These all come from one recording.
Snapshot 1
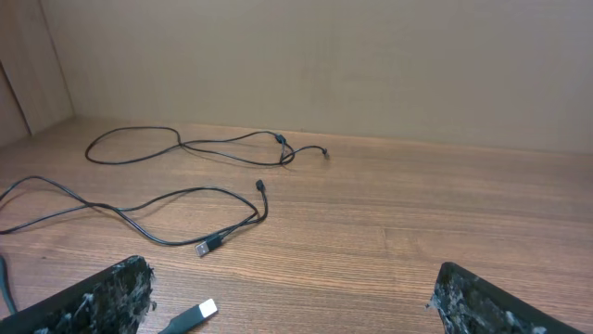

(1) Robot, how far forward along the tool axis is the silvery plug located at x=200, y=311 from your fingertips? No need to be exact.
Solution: 11 cm
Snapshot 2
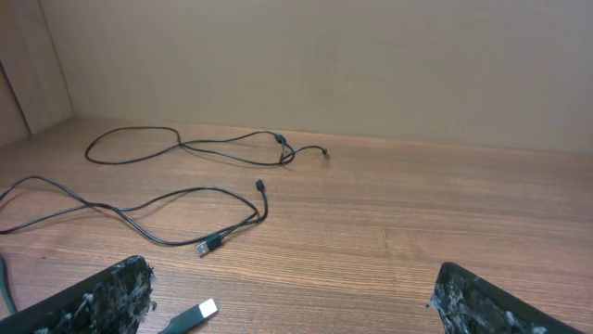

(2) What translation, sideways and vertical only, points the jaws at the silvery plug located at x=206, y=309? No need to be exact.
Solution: 8 cm left, 16 cm down
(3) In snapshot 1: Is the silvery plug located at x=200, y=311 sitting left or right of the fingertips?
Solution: left
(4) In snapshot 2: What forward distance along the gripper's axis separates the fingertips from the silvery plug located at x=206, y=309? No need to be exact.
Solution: 11 cm
